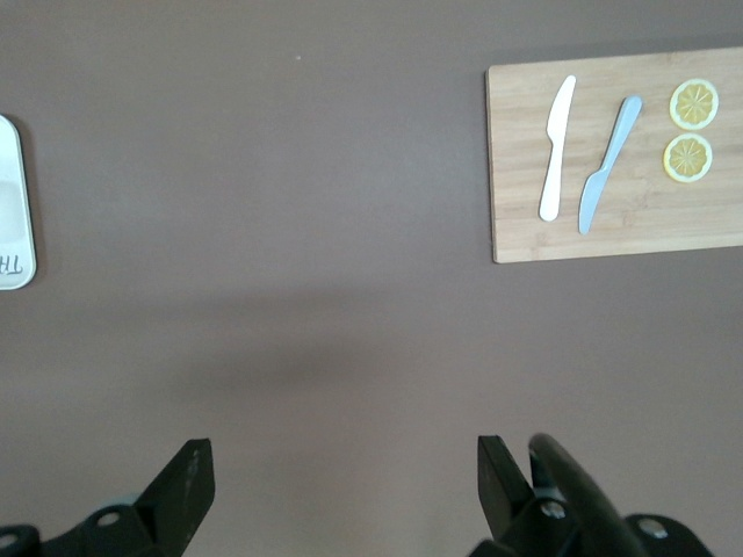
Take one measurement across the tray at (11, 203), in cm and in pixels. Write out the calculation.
True size ≈ 19.5 cm
Opposite edges: (18, 134), (18, 288)
Apparent size = 288 − 134 = 154 px
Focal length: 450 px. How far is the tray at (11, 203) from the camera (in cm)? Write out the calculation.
Depth = focal length × true size ÷ apparent size = 450 × 19.5 ÷ 154 = 57.0 cm
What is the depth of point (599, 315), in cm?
58.8
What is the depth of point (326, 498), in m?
0.620
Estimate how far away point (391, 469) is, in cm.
61.5
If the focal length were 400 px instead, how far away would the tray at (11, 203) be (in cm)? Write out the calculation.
Depth = focal length × true size ÷ apparent size = 400 × 19.5 ÷ 154 = 50.6 cm
